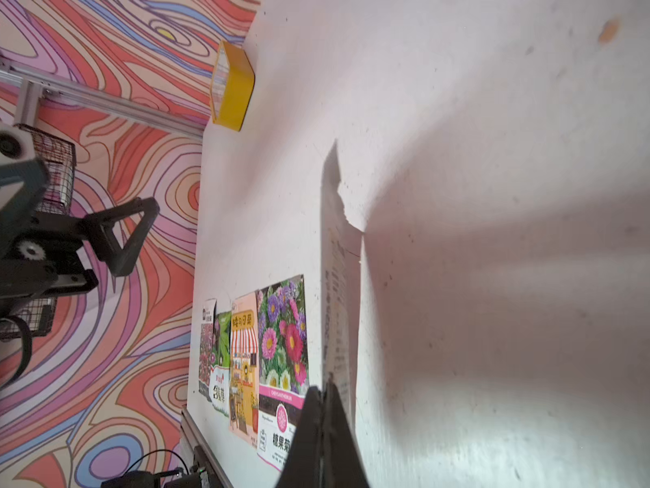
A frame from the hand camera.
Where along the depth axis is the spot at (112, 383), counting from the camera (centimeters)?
Approx. 64.8cm.
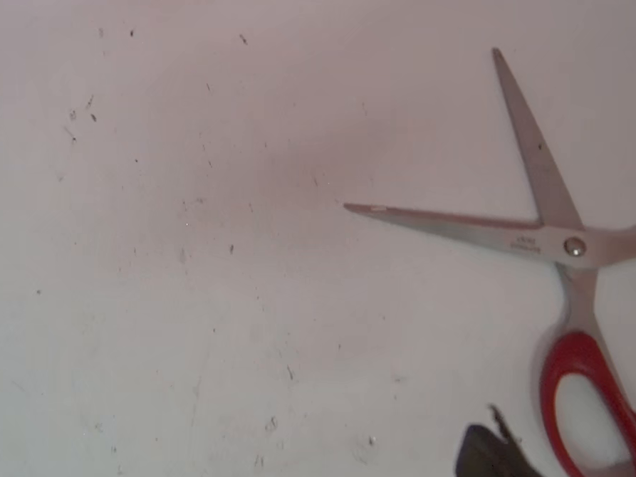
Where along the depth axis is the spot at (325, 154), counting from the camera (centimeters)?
Approx. 24.4cm.
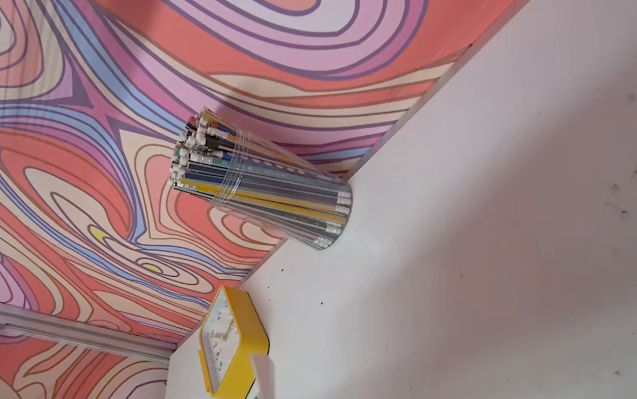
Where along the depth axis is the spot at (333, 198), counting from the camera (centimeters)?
Approx. 43.9cm.
